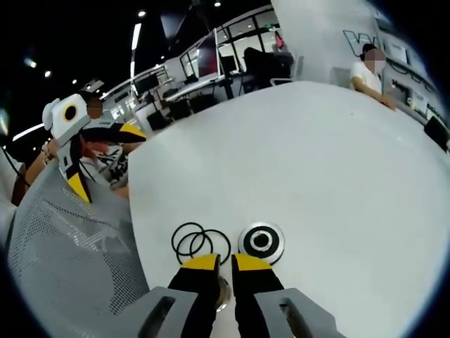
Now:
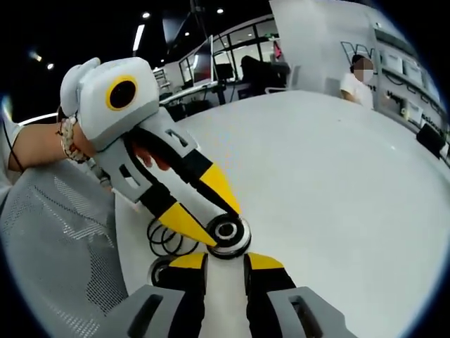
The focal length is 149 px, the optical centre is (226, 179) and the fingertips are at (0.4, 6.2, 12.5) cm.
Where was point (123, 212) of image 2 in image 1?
[142, 220]
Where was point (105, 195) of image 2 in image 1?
[115, 199]
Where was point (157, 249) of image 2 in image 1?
[185, 259]
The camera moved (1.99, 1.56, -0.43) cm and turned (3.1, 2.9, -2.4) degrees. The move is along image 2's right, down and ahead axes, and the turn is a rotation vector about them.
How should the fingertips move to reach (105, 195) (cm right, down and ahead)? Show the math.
In image 1: (115, 199)
Lens distortion: too large to triangulate
Depth ≈ 22.6 cm
Right of the camera ≈ -24.5 cm
Down from the camera ≈ 3.2 cm
From the fingertips = (right, down, depth) − fingertips = (-24.5, 3.2, 22.6) − (0.4, 6.2, 12.5) = (-24.9, -3.0, 10.1) cm
Between the fingers? no
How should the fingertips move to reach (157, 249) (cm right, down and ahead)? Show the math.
In image 1: (185, 259)
Lens distortion: large, but it mostly cancels out here
With the camera's turn undone = (185, 259) rotated by (-3.1, -2.9, 2.4) degrees = (172, 269)
Disparity in y = 269 − 249 = 20 px
Pixels from centre = 269 − 179 = 90 px
Depth = (focal length × move down − pixels from centre × move ahead) ÷ disparity = (149 × 1.56 − 90 × (-0.43)) ÷ 20 = (232.44 − (-38.7)) ÷ 20 = 271.14 ÷ 20 = 13.6 cm
Right of the camera ≈ -7.4 cm
Down from the camera ≈ 7.6 cm
From the fingertips = (right, down, depth) − fingertips = (-7.4, 7.6, 13.6) − (0.4, 6.2, 12.5) = (-7.8, 1.4, 1.1) cm
Between the fingers? no
